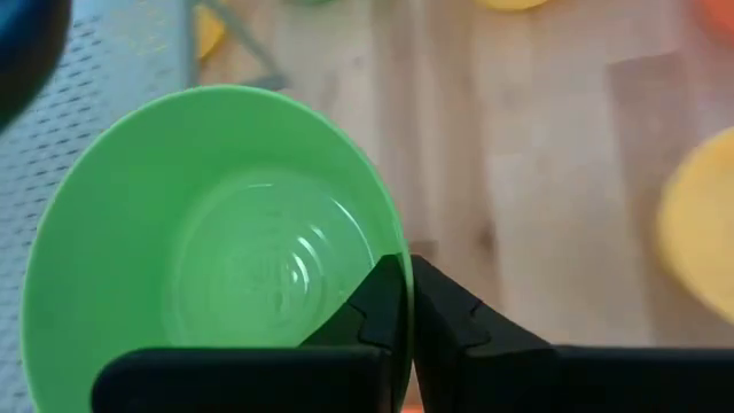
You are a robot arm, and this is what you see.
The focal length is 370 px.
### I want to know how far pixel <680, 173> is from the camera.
I'd say 22.7 centimetres.

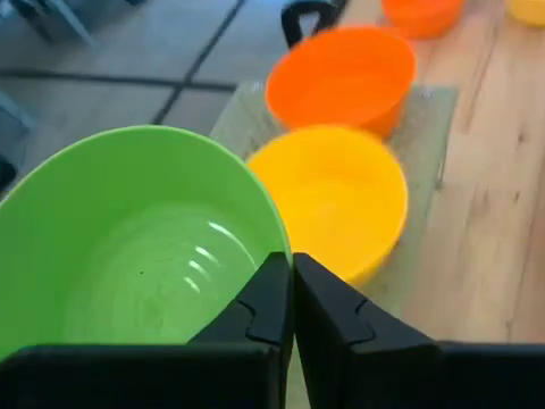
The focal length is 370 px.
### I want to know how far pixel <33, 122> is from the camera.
I'd say 253.2 centimetres.

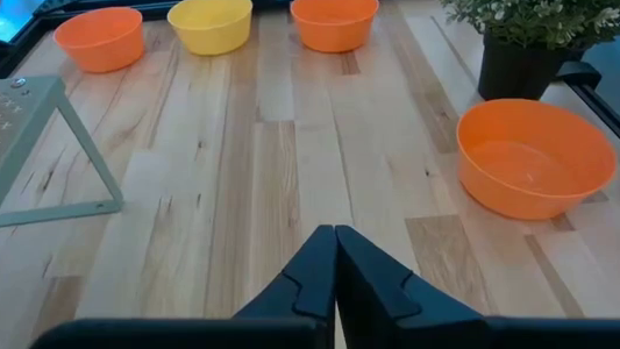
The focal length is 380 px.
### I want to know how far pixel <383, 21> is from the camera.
I'd say 57.3 centimetres.

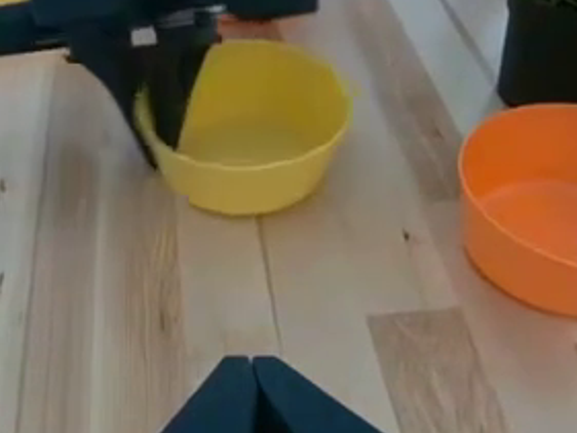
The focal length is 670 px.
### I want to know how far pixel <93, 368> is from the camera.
I'd say 29.3 centimetres.

